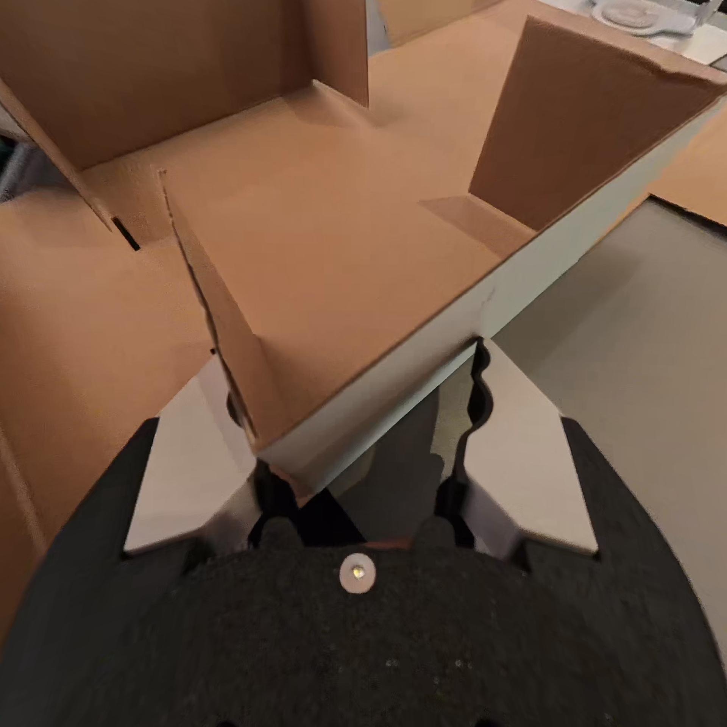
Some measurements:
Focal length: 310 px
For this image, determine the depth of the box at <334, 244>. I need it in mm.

215

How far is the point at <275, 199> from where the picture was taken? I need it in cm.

23.2

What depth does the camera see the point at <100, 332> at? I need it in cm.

18.4

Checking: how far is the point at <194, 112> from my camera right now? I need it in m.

0.254

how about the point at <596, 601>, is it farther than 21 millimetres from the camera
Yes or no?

Yes

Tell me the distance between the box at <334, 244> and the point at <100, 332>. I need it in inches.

6.1

